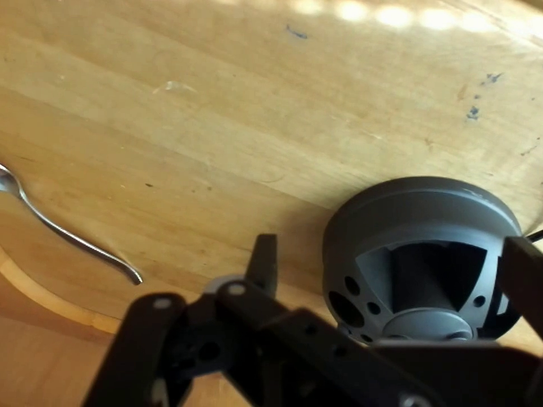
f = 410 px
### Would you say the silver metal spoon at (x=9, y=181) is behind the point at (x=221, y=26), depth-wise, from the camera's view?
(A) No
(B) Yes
B

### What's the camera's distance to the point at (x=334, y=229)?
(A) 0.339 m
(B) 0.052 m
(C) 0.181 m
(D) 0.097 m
A

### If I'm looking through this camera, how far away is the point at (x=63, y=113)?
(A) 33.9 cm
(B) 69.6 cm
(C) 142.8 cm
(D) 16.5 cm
A

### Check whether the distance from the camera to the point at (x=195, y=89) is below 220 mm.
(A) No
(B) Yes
A

